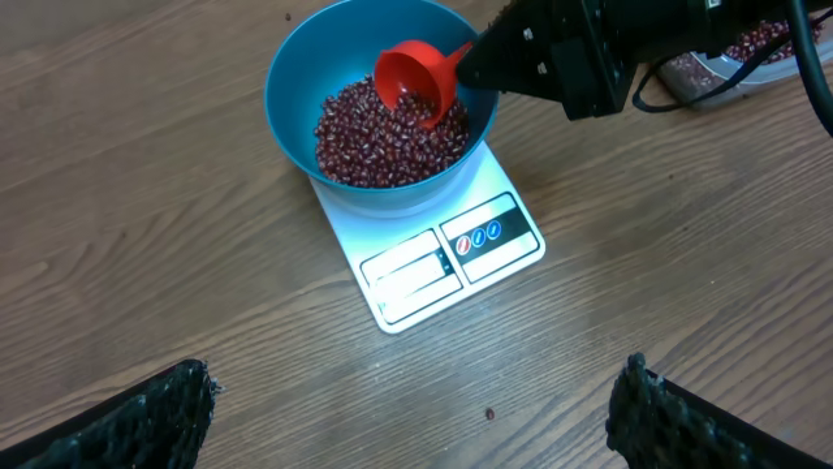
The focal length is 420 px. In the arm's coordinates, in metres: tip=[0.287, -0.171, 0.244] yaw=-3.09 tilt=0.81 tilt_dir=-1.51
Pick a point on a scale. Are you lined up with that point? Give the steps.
Scale: at (430, 266)
Spot straight below the gripper: (418, 390)
Error right in the picture ≈ 0.008 m
Error up in the picture ≈ 0.096 m
Picture right, in the arm's axes = (cos(yaw), sin(yaw)) = (cos(-3.09), sin(-3.09)) = (-0.999, -0.052)
Picture up, in the arm's axes = (-sin(yaw), cos(yaw)) = (0.052, -0.999)
Move = error right * picture right + error up * picture up = 0.008 * (-0.999, -0.052) + 0.096 * (0.052, -0.999) = (-0.003, -0.096) m
Target = tip + move = (0.287, -0.171) + (-0.003, -0.096) = (0.284, -0.267) m
Distance to move = sqrt((-0.003)^2 + (-0.096)^2) = 0.096 m
Lined up (within 0.02 m)? 0.096 >= 0.02, so no
